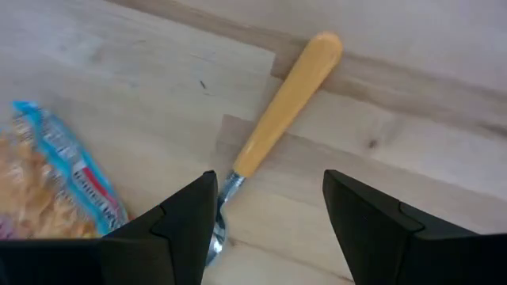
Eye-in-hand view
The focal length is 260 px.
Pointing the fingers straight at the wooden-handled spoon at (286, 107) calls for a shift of 0.9 centimetres right and 2.1 centimetres up.
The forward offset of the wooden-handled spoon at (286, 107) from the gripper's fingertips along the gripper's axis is 5.3 centimetres.
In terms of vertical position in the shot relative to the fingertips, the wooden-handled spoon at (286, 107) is further up.
